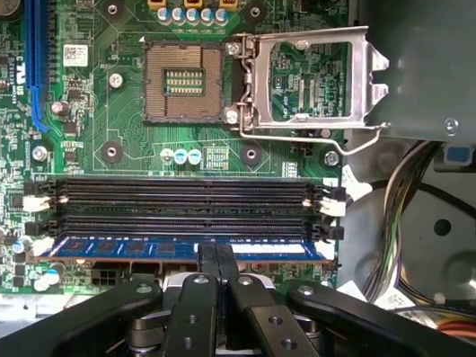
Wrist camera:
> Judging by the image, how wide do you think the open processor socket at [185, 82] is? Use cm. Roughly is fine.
4 cm wide.
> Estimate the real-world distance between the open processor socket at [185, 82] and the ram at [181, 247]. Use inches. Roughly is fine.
Around 3 in, point to point.
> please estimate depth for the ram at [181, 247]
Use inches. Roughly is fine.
Looks like 7 in.
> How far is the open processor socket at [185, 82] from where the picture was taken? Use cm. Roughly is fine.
Around 19 cm.
